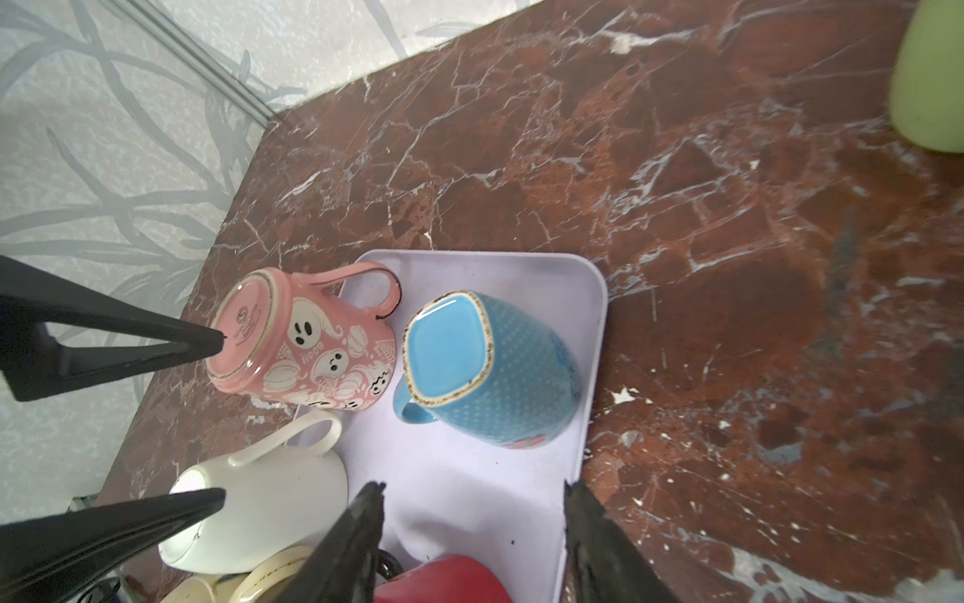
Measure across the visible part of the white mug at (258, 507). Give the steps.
Physical size ≈ 7.2 cm
Edges: (234, 453), (278, 551)
Size in pixels = √((278 − 234)² + (551 − 453)²) = 107 px
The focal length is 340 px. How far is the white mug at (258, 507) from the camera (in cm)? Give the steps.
Distance = focal length × physical size / size in pixels = 340 × 7.2 / 107 = 22.9 cm
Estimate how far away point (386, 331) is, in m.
0.31
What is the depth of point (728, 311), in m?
0.20
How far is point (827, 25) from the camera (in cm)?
22.8
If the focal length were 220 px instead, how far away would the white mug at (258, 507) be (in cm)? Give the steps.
Distance = focal length × physical size / size in pixels = 220 × 7.2 / 107 = 14.8 cm
